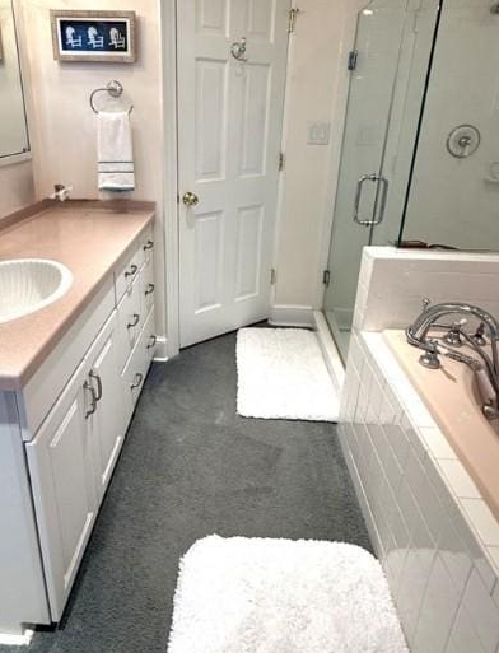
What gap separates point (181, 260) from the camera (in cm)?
243

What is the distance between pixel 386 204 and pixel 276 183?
88cm

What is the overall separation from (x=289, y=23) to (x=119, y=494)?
2.47 meters

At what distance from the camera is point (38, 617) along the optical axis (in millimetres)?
1180

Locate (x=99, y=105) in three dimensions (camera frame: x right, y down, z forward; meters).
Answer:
(-0.71, -1.05, 2.02)

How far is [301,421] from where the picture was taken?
214cm

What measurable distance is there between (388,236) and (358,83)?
1.15 m

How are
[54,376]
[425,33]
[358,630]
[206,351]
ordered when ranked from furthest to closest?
[206,351], [425,33], [358,630], [54,376]

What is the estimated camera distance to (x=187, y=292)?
2545 mm

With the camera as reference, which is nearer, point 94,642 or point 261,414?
point 94,642

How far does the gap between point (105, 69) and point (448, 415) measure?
2.01 m

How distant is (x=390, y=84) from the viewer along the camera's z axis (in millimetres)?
2118

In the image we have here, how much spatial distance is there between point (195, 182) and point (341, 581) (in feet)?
6.14

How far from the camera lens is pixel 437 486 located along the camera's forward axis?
1115 millimetres

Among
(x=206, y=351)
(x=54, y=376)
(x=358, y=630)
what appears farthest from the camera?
(x=206, y=351)

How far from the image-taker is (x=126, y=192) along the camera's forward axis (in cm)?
220

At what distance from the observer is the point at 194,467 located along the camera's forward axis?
72.0 inches

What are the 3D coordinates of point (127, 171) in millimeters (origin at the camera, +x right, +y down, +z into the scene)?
(-581, -743, 2058)

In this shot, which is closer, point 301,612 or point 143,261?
point 301,612

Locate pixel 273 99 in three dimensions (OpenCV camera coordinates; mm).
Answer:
(131, -1287, 2458)

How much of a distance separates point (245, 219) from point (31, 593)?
2071 millimetres

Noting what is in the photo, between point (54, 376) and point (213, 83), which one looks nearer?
point (54, 376)

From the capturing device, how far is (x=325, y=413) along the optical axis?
7.18 ft
